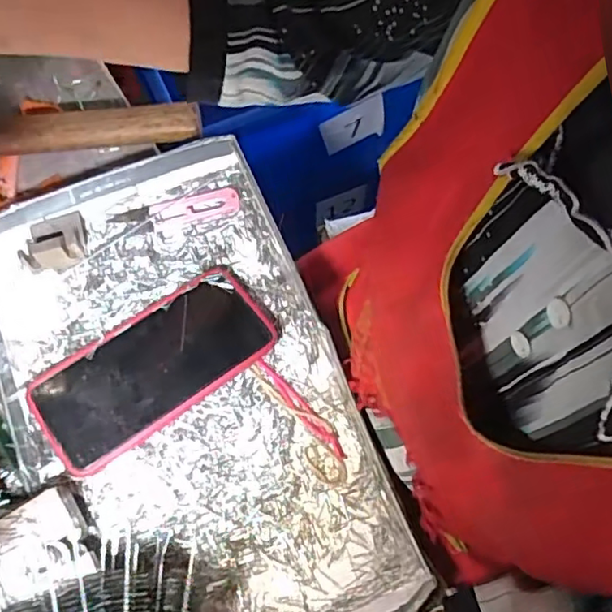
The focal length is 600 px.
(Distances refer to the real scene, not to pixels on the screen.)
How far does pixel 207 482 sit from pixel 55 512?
9.7 cm

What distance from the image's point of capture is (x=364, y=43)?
34.1 centimetres

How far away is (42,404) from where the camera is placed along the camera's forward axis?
390 mm

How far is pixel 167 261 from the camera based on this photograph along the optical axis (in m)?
0.456

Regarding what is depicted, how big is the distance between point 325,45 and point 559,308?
8.30 inches

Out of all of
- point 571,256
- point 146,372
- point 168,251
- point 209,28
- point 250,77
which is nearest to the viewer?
point 571,256

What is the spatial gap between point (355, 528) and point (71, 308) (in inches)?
10.04

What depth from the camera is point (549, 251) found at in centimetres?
24.8

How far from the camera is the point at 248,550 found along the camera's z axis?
387 millimetres

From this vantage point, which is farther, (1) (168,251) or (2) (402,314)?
(1) (168,251)

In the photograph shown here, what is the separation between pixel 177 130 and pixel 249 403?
22.5 centimetres

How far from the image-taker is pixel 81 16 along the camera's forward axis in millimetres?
281

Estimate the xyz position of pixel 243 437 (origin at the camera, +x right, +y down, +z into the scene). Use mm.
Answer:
(-43, 90, 413)

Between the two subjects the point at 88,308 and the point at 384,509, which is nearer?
the point at 384,509

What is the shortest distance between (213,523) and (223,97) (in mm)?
272

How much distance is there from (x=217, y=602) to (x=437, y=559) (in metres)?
0.145

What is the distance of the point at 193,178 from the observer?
0.483 metres

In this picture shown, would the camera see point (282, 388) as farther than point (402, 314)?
Yes

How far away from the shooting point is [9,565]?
32.2cm

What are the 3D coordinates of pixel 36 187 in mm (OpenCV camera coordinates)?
(-217, -95, 484)

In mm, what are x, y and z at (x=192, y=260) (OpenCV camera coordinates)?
(-86, -34, 457)

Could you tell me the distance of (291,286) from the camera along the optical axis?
45.0 cm

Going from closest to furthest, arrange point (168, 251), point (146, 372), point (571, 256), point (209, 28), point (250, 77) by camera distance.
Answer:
point (571, 256) < point (209, 28) < point (250, 77) < point (146, 372) < point (168, 251)
